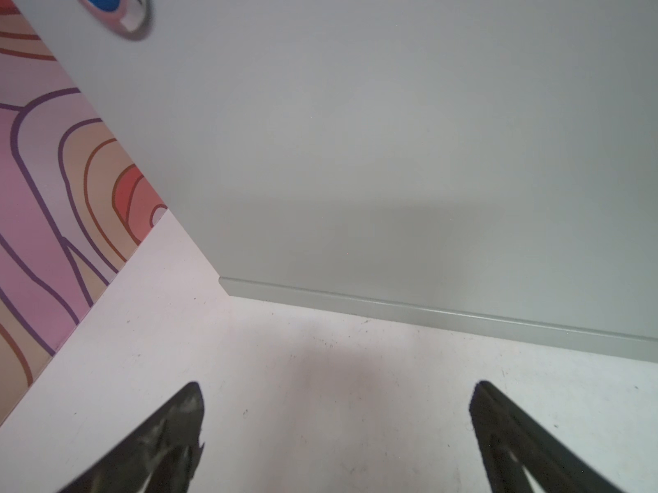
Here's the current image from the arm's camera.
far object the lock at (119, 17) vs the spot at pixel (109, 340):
spot at pixel (109, 340)
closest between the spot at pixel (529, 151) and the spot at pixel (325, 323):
spot at pixel (529, 151)
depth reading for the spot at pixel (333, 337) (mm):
186
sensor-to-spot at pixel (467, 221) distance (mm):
111
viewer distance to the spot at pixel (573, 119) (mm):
75
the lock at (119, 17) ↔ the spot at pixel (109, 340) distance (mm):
209
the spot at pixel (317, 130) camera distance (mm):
99
